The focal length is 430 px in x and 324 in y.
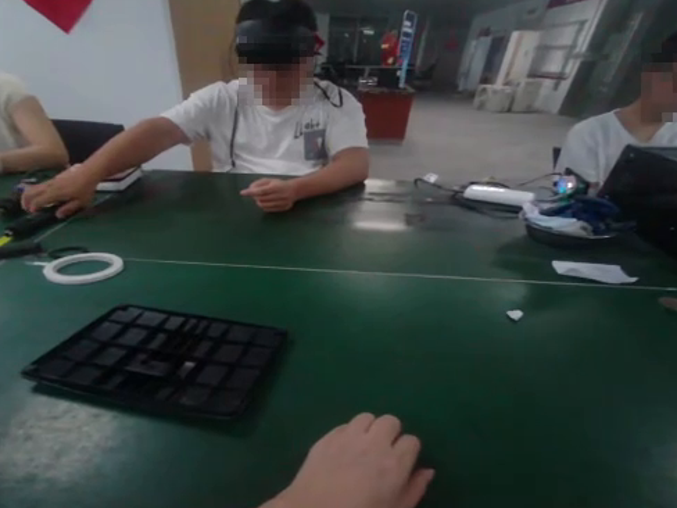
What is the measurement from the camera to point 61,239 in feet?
2.415

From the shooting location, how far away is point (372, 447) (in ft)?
0.981

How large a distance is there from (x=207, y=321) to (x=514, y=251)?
23.36 inches

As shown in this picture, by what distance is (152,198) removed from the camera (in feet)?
3.383

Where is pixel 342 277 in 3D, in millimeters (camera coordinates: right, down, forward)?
(2, 51, 669)

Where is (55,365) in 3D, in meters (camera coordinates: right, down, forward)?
(-0.295, 0.154, 0.412)

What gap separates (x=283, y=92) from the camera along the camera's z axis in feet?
3.968

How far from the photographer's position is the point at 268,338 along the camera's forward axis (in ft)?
1.580

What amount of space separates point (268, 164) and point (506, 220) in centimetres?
66.0

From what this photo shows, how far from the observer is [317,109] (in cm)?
122.7

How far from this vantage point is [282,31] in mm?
971

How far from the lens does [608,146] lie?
1.515m

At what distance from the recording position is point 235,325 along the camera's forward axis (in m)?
0.506

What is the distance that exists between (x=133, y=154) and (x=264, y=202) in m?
0.365

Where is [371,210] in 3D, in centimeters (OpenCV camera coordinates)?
(6.7, -12.3, 98.6)

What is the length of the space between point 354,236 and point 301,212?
18.6 cm
